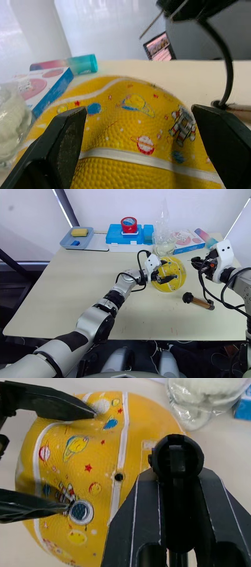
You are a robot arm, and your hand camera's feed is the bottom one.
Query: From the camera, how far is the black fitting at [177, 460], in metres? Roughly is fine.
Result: 0.08 m
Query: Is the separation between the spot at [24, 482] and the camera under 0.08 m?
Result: no
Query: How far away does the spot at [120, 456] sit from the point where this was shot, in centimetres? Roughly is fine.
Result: 16 cm
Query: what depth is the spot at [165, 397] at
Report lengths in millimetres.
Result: 438 mm
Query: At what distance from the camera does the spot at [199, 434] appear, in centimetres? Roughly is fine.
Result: 38 cm
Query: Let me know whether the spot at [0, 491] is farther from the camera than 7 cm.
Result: yes
